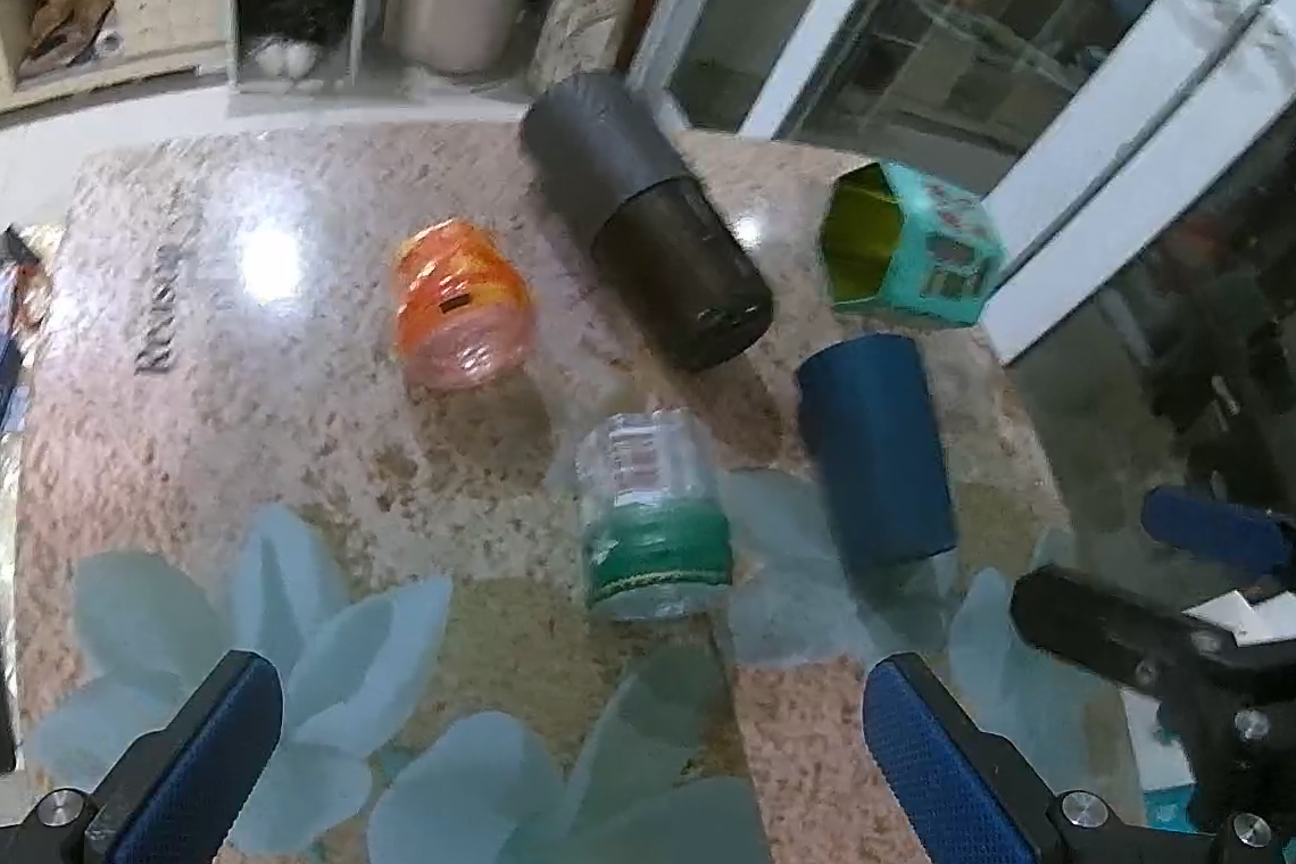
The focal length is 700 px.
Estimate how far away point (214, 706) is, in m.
0.09
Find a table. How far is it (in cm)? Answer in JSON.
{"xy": [327, 250], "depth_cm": 33.2}
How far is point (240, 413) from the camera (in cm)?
28.3
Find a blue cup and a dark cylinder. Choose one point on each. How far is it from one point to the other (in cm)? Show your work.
Blue cup: at (879, 456), depth ~ 30.5 cm
Dark cylinder: at (642, 219), depth ~ 31.8 cm
Offset in the image plane ~ 15.7 cm
Depth offset = 31.8 - 30.5 = 1.3 cm
Total distance = sqrt(offset in the image plane**2 + depth offset**2) = sqrt(15.7**2 + 1.3**2) = 15.8 cm
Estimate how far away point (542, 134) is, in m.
0.34
